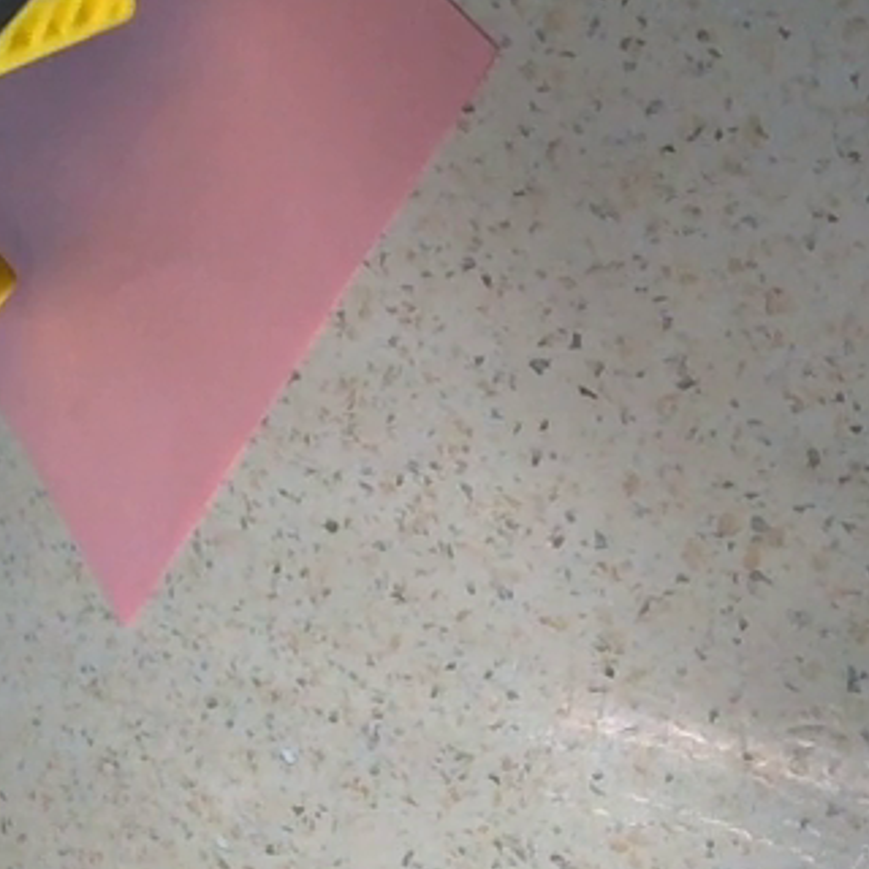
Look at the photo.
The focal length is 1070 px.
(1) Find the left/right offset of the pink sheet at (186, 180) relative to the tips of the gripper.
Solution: 3.1 inches left
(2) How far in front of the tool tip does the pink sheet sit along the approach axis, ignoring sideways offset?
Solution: 7.7 inches
